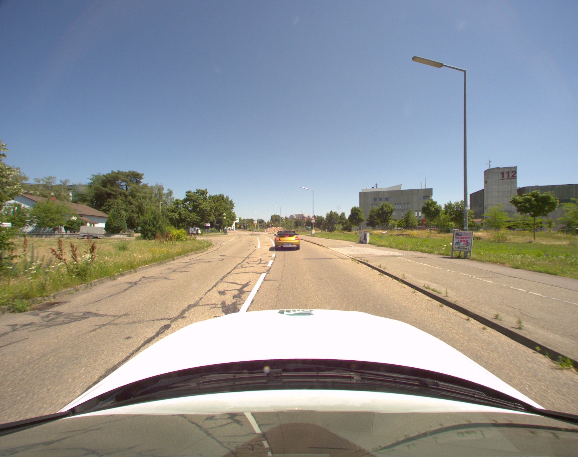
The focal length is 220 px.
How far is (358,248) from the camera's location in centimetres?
1564

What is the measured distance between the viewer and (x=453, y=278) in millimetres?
5927

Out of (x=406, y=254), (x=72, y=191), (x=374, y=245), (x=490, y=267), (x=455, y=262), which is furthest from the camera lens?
(x=72, y=191)

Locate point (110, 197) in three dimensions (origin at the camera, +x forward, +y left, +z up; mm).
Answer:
(63420, 53379, 8689)

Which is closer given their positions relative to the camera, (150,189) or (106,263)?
(106,263)

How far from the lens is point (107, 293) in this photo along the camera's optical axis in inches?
225

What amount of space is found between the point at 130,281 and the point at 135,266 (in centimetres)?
172

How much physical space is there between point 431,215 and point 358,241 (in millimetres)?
16733

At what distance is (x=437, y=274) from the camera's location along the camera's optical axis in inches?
251

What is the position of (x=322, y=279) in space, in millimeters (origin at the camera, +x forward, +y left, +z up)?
(6474, -881, -1550)

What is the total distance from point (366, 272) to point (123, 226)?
154ft

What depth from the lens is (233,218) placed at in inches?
3051

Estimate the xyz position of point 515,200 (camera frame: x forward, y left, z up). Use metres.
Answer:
(20.22, -20.74, 2.49)

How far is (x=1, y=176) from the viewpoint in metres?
11.6

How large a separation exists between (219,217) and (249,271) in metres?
47.8

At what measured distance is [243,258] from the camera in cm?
1148

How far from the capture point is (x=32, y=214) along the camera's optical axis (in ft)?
115

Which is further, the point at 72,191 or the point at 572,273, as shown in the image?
the point at 72,191

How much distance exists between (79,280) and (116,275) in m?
1.08

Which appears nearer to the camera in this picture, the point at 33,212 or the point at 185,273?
the point at 185,273

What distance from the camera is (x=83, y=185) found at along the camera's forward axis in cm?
7469

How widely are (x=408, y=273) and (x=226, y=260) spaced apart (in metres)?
8.16

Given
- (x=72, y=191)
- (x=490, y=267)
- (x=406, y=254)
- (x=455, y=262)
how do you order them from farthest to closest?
(x=72, y=191)
(x=406, y=254)
(x=455, y=262)
(x=490, y=267)
